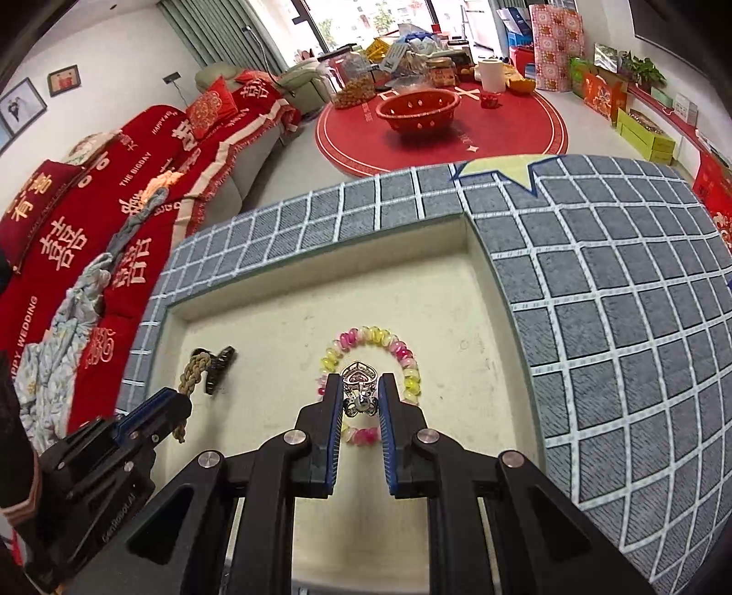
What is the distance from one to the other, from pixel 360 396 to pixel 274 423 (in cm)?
8.1

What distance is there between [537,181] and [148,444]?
13.95 inches

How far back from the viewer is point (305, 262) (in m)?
0.20

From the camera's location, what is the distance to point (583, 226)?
0.534 feet

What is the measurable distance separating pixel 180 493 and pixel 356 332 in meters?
0.14

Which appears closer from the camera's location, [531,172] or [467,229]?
[467,229]

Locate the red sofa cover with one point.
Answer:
[137, 156]

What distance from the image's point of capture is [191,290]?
29.8cm

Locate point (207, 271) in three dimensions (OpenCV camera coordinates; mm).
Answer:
(-184, -50, 307)

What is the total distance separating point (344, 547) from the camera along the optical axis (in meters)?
0.12

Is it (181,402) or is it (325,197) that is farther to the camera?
(325,197)

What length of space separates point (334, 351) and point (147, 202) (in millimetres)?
1265

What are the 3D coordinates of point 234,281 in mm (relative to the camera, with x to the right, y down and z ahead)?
(-103, -26, 216)

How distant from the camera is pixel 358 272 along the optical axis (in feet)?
0.68

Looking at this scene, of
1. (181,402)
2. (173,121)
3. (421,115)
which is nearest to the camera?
(181,402)

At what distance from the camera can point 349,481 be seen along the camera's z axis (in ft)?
0.46

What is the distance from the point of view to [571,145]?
36.2 centimetres

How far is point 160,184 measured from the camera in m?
0.96
